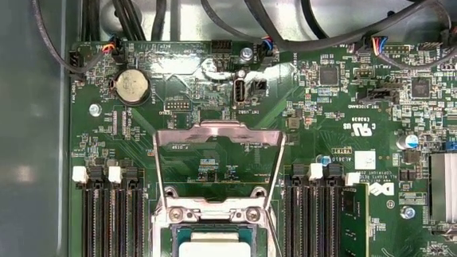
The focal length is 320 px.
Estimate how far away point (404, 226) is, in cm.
19.5
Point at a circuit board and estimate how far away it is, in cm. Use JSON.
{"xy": [348, 110], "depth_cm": 19.7}
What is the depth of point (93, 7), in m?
0.212
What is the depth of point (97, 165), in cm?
19.5
